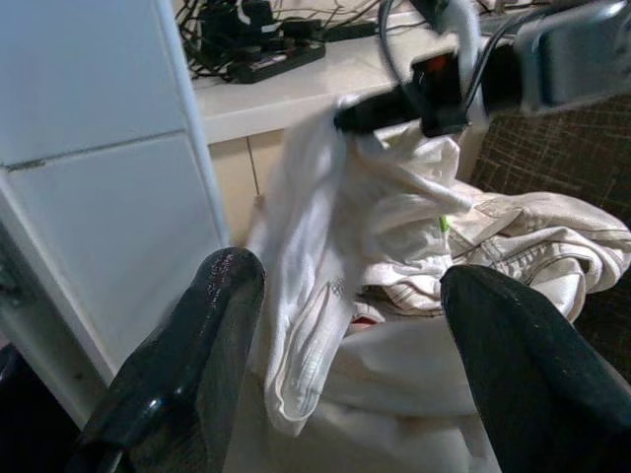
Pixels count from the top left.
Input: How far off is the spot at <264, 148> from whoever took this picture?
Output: 63 centimetres
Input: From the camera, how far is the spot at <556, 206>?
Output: 43 centimetres
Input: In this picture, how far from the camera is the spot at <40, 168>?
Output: 27 centimetres
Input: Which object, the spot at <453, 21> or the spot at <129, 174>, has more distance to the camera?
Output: The spot at <129, 174>
